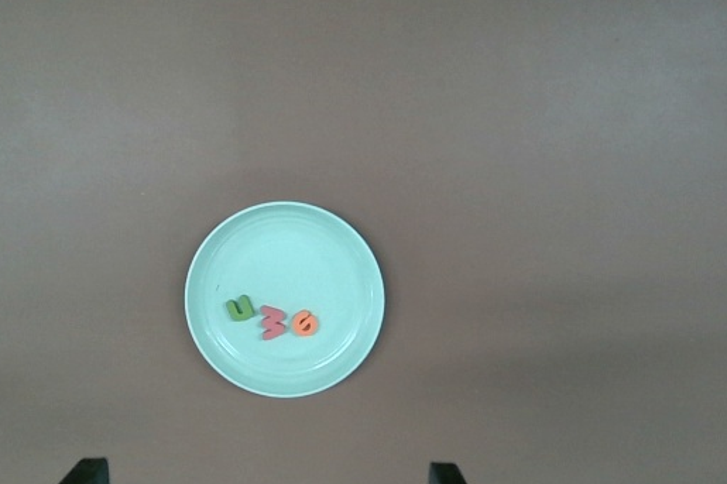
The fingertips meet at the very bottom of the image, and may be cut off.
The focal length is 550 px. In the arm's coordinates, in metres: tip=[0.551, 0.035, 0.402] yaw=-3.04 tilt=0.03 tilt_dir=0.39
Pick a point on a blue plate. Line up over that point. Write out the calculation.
Blue plate: at (288, 256)
Spot straight below the gripper: (307, 285)
Gap right in the picture ≈ -0.018 m
Gap up in the picture ≈ 0.030 m
Picture right, in the arm's axes = (cos(yaw), sin(yaw)) = (cos(-3.04), sin(-3.04)) = (-0.995, -0.101)
Picture up, in the arm's axes = (-sin(yaw), cos(yaw)) = (0.101, -0.995)
Move = gap right × picture right + gap up × picture up = -0.018 × (-0.995, -0.101) + 0.030 × (0.101, -0.995) = (0.021, -0.028) m
Goal = tip + move = (0.551, 0.035) + (0.021, -0.028) = (0.572, 0.007) m
Distance to move = √(0.021² + (-0.028)²) = 0.035 m
Lined up to begin with (within 0.02 m)? 0.035 ≥ 0.02, so no
